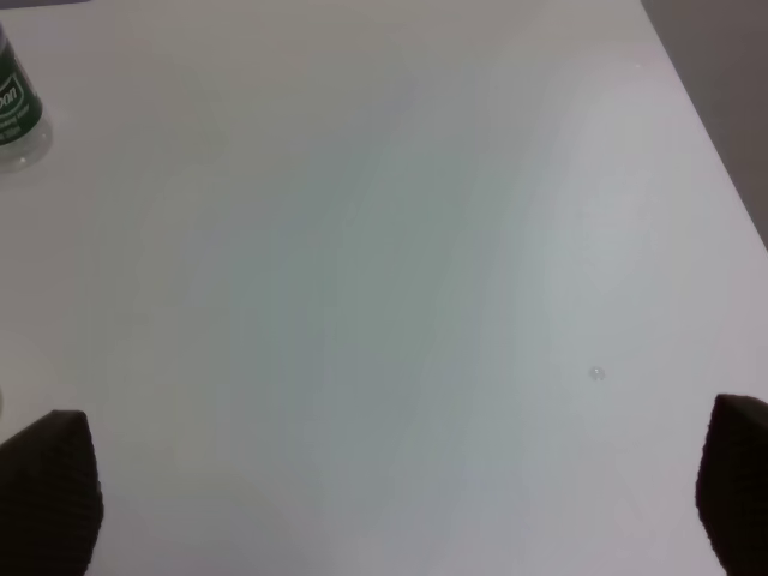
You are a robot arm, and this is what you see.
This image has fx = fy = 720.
Q1. is the bottle left of the jaws
A1. yes

Q2. With 8.3 inches more along my pointing direction, would I still be short of the bottle?
A2. yes

